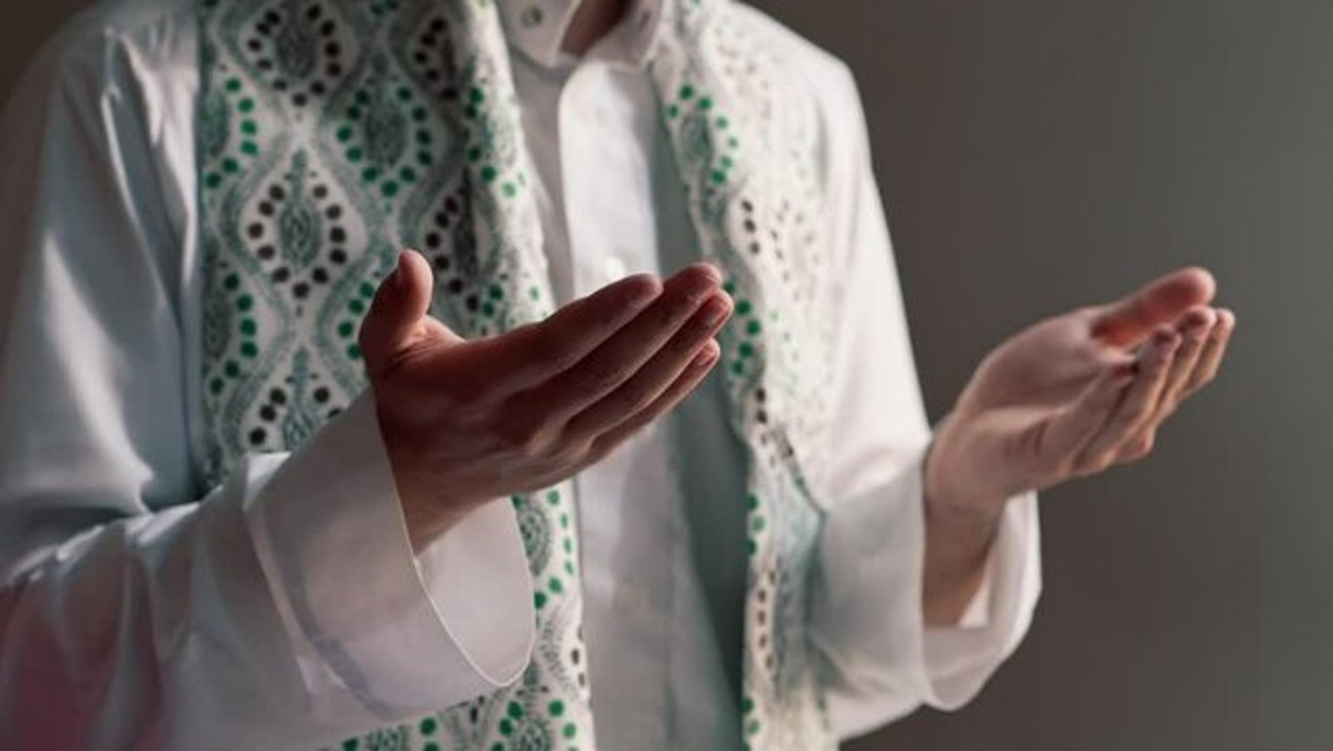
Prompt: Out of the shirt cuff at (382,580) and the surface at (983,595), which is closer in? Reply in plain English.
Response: The shirt cuff at (382,580) is closer.

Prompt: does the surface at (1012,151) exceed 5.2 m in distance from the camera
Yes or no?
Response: no

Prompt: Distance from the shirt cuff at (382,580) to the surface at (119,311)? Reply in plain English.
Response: Straight line: 0.2 m.

